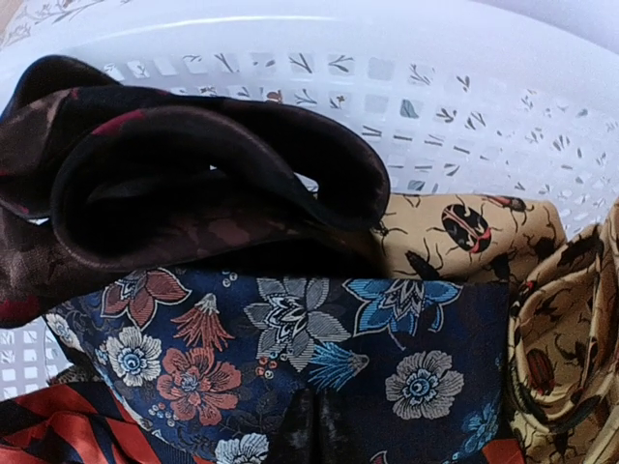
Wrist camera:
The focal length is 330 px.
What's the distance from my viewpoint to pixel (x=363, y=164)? 9.0 cm
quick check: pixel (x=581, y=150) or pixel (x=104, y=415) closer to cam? pixel (x=581, y=150)
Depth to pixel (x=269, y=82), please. 8.7 cm
